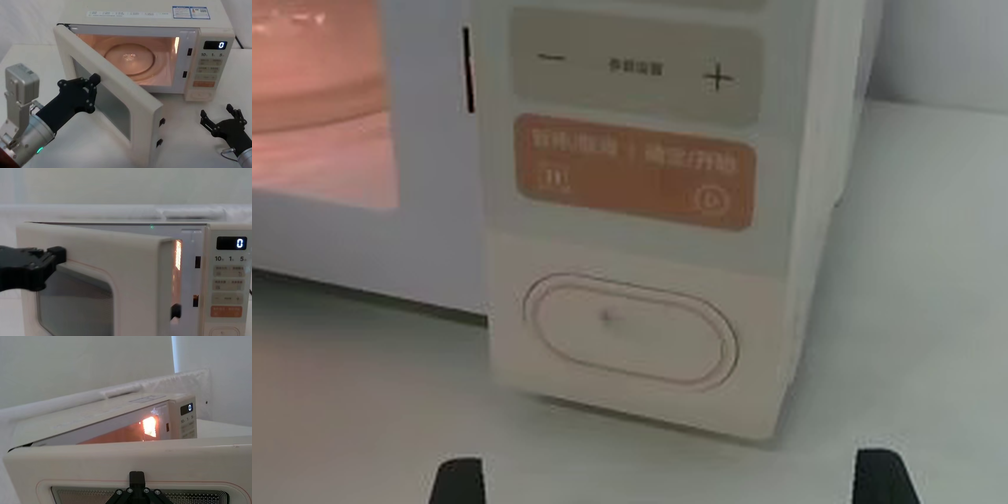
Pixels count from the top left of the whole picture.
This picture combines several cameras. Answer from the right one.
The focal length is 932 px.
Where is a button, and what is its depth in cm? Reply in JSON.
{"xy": [627, 333], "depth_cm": 24.1}
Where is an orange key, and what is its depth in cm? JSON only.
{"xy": [632, 170], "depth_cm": 21.9}
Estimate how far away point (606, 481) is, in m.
0.256
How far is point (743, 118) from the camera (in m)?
0.205
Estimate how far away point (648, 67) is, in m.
0.206
